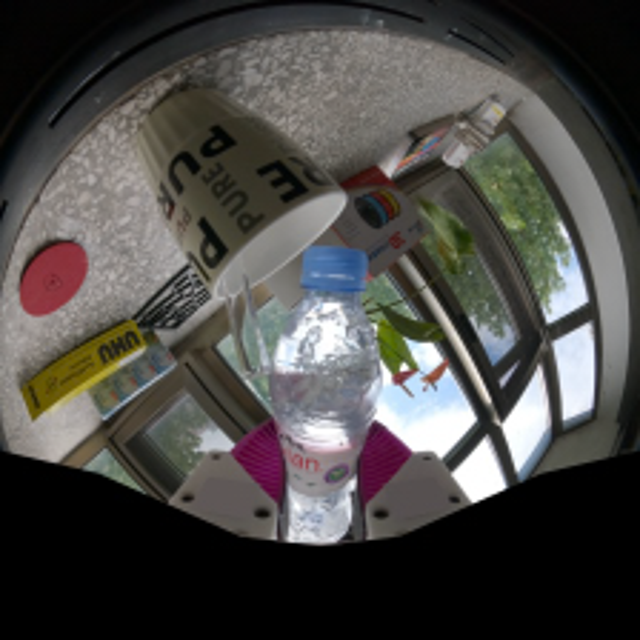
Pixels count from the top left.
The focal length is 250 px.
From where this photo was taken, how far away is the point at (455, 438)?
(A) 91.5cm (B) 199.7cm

A

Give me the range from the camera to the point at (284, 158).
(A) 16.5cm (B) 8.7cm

B

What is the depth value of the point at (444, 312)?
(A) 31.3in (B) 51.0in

A

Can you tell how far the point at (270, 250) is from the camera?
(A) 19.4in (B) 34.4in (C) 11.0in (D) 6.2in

D

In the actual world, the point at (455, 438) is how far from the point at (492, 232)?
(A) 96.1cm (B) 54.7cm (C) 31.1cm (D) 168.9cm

A

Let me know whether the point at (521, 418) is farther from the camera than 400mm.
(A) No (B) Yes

B

